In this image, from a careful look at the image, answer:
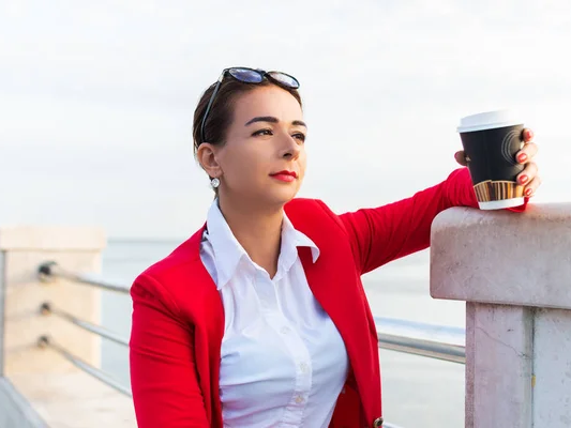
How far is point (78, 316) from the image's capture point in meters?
4.58

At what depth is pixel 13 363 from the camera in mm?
4613

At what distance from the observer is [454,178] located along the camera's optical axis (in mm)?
1812

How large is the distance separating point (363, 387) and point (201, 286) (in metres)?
0.44

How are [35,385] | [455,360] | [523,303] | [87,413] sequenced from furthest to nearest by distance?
[35,385], [87,413], [455,360], [523,303]

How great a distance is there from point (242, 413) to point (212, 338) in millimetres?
201

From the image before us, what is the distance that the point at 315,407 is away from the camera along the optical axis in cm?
178

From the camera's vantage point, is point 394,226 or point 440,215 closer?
point 440,215

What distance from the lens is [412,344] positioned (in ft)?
6.00

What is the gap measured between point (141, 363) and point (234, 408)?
9.6 inches

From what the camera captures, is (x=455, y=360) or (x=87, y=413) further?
(x=87, y=413)

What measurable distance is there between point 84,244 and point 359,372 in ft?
10.0

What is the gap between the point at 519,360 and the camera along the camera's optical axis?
145 cm

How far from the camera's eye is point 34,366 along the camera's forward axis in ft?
15.4

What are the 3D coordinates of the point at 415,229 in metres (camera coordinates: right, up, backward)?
(0.32, -0.04, -1.91)

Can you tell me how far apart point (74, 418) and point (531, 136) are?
2.78m

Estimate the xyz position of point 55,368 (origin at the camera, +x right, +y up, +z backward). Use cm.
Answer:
(-142, -95, -466)

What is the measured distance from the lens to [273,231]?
1.89 metres

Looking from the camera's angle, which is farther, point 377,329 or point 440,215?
point 377,329

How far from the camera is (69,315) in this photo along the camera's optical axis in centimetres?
439

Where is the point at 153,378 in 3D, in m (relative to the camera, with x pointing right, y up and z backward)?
(-0.29, -0.36, -1.68)

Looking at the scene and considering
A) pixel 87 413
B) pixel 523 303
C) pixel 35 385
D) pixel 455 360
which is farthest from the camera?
pixel 35 385

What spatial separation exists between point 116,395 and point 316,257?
239 cm
